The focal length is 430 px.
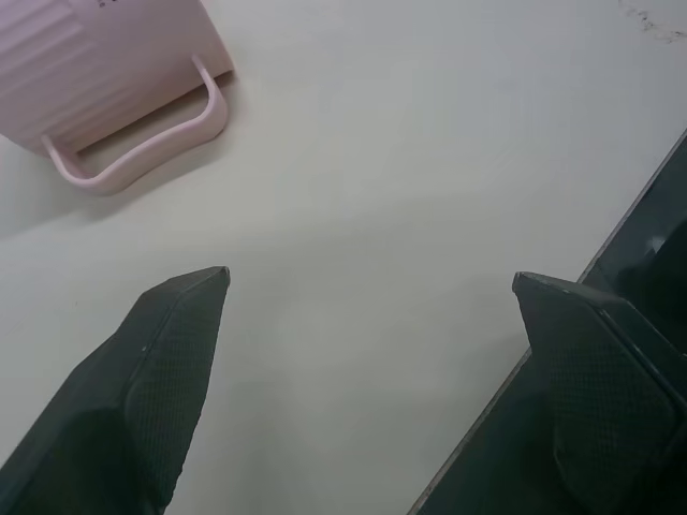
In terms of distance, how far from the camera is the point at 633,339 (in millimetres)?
63

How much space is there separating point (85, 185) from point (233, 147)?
5.6 cm

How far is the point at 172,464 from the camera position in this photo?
6.8cm

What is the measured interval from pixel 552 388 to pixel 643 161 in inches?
3.37

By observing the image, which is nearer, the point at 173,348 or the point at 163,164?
the point at 173,348

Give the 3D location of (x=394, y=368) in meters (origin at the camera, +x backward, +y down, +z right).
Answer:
(-0.108, 0.028, 0.013)

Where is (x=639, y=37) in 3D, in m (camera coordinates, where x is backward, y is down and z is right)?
(-0.146, -0.078, 0.104)

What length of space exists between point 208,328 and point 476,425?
0.217 ft

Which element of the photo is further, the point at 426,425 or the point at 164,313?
the point at 426,425

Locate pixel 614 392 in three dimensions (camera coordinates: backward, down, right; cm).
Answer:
(-6.4, 2.0, 4.1)

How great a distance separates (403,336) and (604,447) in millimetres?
53

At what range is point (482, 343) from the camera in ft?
0.352

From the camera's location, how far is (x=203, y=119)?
0.508ft

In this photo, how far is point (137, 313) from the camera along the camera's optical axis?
0.235ft

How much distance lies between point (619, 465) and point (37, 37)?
0.610ft

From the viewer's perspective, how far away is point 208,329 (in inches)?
3.42

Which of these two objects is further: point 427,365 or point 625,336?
point 427,365

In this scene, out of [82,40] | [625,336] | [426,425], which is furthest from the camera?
[82,40]

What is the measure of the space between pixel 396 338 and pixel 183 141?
110 millimetres

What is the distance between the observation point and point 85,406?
2.17 inches

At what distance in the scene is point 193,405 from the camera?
7.7 centimetres

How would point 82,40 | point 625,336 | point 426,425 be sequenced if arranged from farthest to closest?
1. point 82,40
2. point 426,425
3. point 625,336

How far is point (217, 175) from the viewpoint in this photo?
158 millimetres
